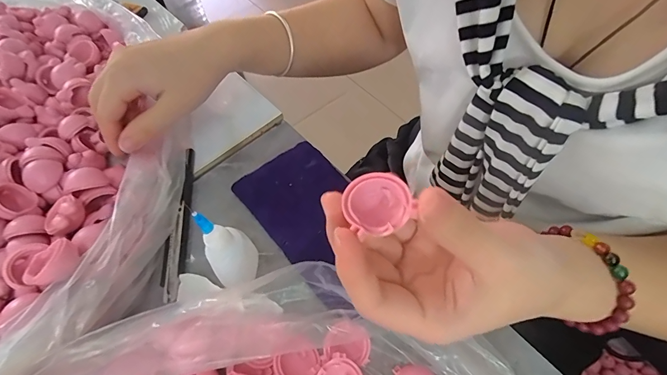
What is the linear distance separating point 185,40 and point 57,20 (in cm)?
21.3

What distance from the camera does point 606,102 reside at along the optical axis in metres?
0.180

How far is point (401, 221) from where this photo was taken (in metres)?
0.151

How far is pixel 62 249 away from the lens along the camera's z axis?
21.9cm

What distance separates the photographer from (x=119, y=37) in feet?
1.269

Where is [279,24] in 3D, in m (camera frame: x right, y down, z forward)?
(-0.051, -0.152, 0.335)

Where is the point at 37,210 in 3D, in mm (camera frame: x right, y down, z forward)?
(-225, 17, 272)

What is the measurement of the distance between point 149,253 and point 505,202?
0.256 meters

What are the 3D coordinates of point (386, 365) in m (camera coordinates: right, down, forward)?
(0.034, 0.115, 0.230)

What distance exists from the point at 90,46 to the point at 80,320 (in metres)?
0.284

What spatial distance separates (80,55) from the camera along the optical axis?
358mm

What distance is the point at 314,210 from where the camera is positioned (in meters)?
0.277

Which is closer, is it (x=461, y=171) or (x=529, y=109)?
(x=529, y=109)

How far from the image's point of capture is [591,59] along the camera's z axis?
0.201m

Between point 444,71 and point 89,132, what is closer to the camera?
point 444,71

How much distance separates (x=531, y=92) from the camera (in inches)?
7.99

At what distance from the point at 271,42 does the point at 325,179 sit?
0.141 metres

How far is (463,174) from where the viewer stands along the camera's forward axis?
28.4cm

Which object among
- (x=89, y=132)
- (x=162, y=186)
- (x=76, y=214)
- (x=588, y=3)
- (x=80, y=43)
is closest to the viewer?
(x=588, y=3)

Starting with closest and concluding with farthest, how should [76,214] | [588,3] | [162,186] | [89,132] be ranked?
[588,3], [76,214], [162,186], [89,132]

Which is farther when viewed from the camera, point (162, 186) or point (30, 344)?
point (162, 186)

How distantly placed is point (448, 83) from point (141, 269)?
0.853ft

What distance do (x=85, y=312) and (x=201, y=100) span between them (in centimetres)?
17.7
